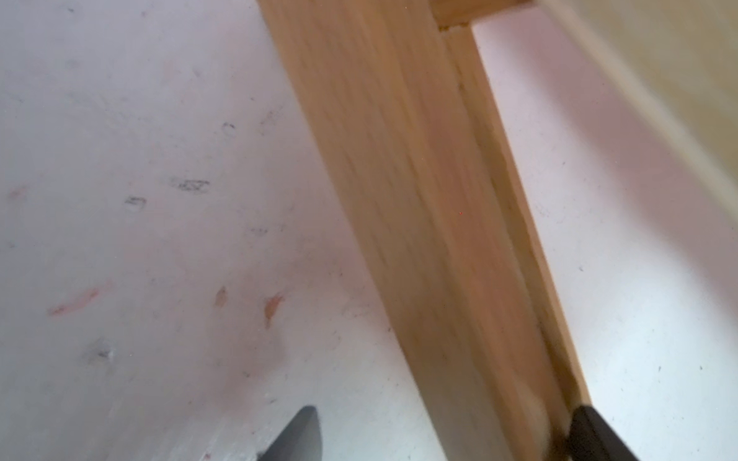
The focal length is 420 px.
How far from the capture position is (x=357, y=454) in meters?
0.124

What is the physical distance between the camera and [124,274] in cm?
10.4

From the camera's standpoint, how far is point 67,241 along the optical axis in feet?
0.331

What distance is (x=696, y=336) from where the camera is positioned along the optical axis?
0.615ft

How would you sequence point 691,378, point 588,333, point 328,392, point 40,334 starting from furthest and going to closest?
point 691,378 > point 588,333 > point 328,392 > point 40,334

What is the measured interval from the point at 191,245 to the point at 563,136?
130 millimetres

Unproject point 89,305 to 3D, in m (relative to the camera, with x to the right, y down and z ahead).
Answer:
(-0.058, 0.014, 0.103)

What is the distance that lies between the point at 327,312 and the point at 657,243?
6.11 inches

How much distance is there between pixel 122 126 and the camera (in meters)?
0.103

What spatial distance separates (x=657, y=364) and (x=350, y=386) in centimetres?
14.7

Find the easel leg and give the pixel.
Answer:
[392,119]

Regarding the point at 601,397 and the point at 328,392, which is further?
the point at 601,397

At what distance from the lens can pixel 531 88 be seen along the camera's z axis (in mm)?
145

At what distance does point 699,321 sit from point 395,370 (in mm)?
169

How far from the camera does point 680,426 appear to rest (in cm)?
18.3

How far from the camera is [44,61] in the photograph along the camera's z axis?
0.323 feet

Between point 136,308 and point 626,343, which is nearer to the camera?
point 136,308

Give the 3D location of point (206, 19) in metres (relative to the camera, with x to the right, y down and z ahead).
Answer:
(-0.038, -0.049, 0.107)
